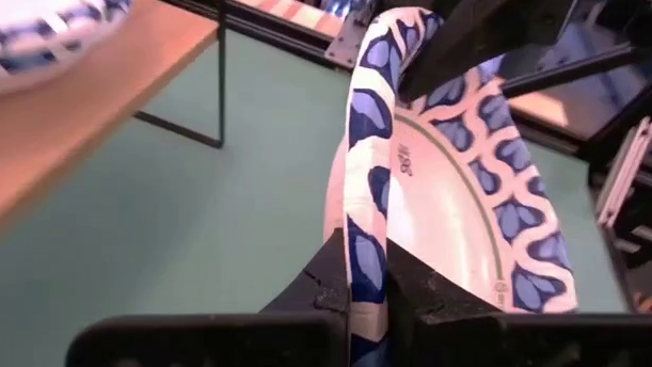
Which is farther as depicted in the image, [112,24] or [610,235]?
[610,235]

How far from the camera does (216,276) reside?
1.056ft

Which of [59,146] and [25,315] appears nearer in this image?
[59,146]

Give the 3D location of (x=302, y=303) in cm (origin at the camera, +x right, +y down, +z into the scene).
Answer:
(-0.4, 2.1, 6.1)

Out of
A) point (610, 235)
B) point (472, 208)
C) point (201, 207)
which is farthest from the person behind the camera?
point (610, 235)

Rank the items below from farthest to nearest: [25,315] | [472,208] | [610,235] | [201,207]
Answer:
[610,235] > [201,207] > [25,315] > [472,208]

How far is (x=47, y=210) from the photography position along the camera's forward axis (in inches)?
12.84

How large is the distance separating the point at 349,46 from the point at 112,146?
1.323 ft

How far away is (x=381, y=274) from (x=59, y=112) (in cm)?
23.0

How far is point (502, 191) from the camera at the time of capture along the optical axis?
187mm

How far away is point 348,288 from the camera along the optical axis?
0.068 meters

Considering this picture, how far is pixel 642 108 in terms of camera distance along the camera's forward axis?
0.495 meters

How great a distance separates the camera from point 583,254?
44.6 cm

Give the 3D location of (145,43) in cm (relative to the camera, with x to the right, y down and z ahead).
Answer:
(-14.3, -11.1, 27.2)

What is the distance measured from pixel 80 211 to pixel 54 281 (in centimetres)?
7.1

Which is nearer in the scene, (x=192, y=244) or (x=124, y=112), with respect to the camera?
(x=124, y=112)

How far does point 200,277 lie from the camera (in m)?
0.318

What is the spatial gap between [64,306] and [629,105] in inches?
28.83

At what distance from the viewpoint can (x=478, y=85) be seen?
0.606 ft

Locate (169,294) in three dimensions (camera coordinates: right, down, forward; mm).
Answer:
(-138, 98, 302)

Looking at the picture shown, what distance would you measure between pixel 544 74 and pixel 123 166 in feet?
1.914

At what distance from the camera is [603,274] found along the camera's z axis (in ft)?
1.414

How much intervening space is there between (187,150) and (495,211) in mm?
347
